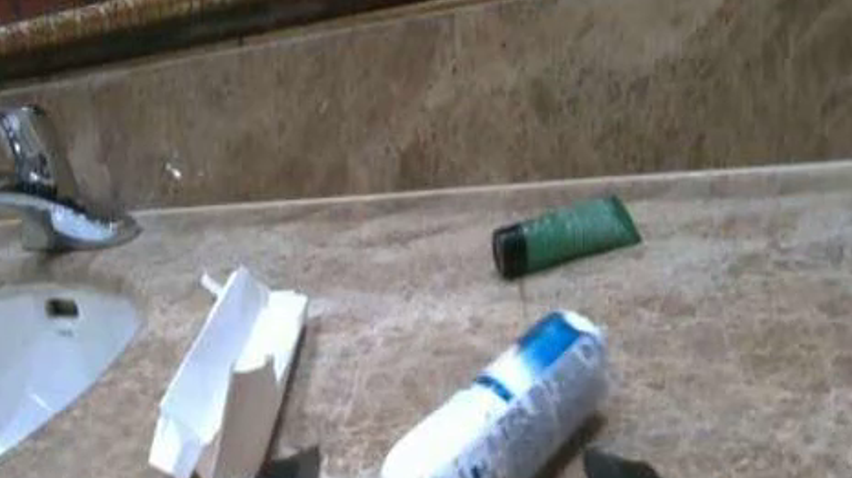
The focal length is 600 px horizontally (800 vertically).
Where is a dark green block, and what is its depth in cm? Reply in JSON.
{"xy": [565, 235], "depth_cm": 40.0}
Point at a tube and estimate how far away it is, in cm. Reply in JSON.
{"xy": [482, 427], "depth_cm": 22.5}
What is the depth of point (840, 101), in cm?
44.3
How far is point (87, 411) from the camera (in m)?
0.357
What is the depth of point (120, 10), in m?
0.604
